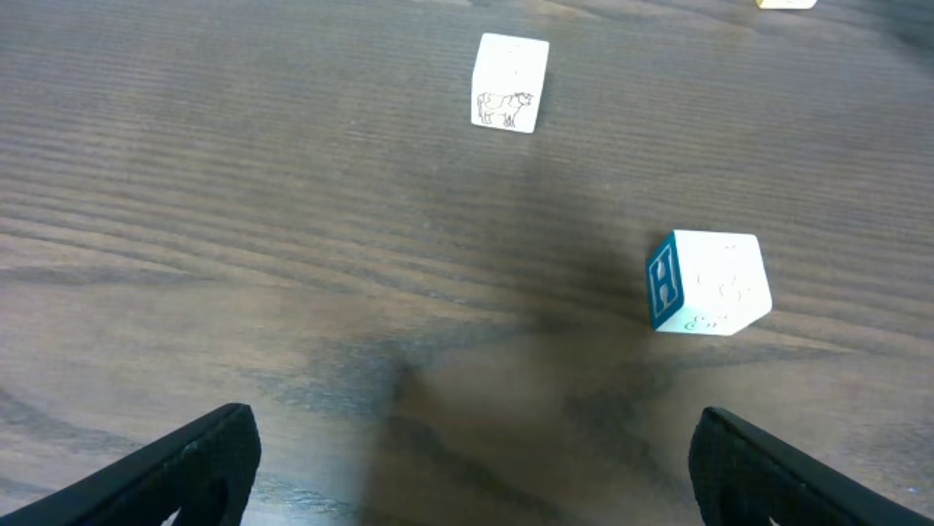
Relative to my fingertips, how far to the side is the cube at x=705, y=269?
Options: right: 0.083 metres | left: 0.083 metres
right: 0.083 metres
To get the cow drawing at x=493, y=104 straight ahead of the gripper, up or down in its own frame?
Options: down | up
up
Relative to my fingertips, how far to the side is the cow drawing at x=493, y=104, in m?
Right: 0.011 metres.
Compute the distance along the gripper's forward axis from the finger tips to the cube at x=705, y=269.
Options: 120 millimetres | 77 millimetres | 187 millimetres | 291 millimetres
77 millimetres
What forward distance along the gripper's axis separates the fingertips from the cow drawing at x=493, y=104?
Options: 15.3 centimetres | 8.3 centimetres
15.3 centimetres
